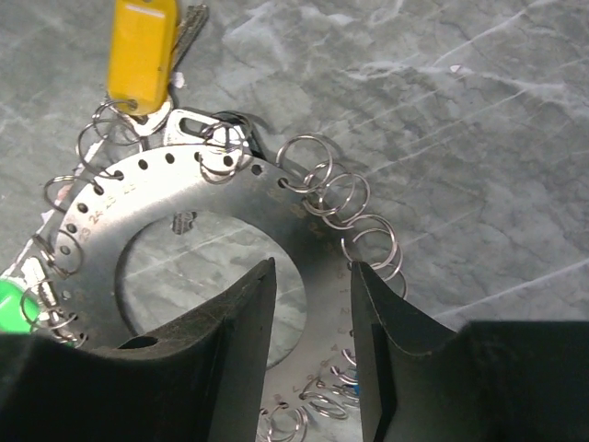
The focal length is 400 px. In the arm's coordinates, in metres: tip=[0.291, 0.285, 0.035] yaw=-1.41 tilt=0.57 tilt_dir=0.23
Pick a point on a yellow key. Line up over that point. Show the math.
Yellow key: pixel (136, 18)
Where the gripper would land: (318, 246)
Offset right in the picture: about -0.064 m
Offset up in the picture: about 0.088 m
Picture right, in the arm's axes = (cos(yaw), sin(yaw)) = (cos(-1.41), sin(-1.41)) = (0.160, -0.987)
Picture up, in the arm's axes = (-sin(yaw), cos(yaw)) = (0.987, 0.160)
Move = offset right * picture right + offset up * picture up = -0.064 * (0.160, -0.987) + 0.088 * (0.987, 0.160) = (0.077, 0.077) m
Goal = tip + move = (0.291, 0.285) + (0.077, 0.077) = (0.368, 0.362) m
Length of the move = sqrt(0.077^2 + 0.077^2) = 0.109 m
Lined up to begin with (within 0.02 m)? 0.109 >= 0.02, so no
